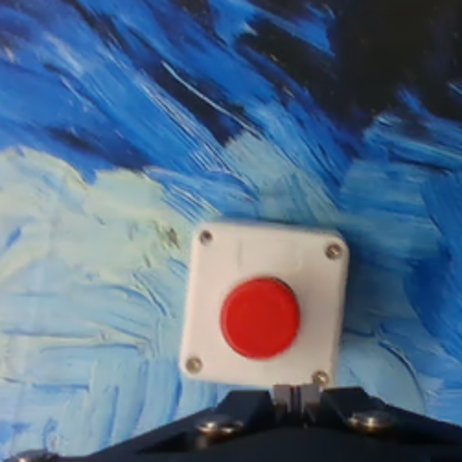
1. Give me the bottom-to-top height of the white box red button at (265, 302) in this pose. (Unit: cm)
9.3 centimetres
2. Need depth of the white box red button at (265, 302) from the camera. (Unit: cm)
34.4 centimetres
